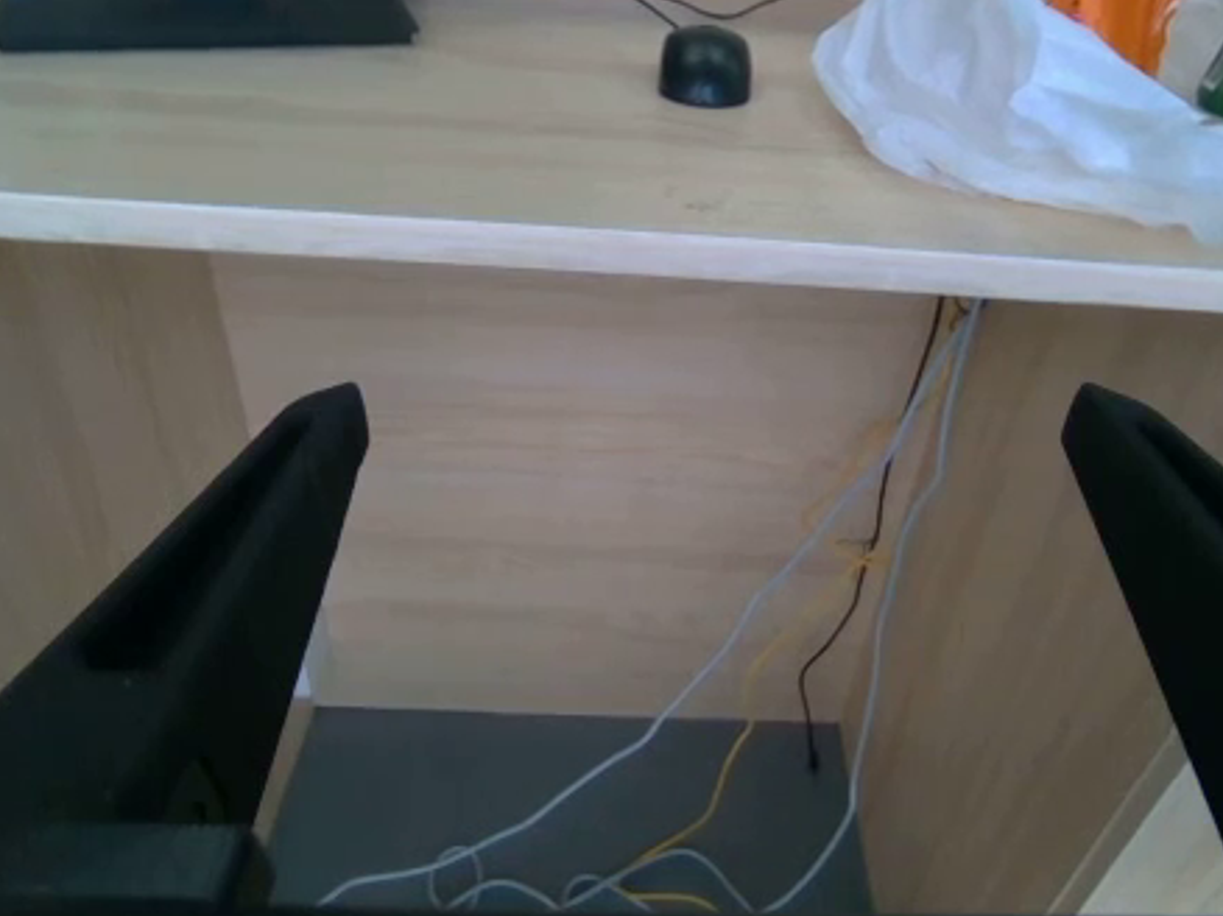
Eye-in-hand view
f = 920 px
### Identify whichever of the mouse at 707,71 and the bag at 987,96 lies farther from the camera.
mouse

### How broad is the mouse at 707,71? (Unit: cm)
4.7

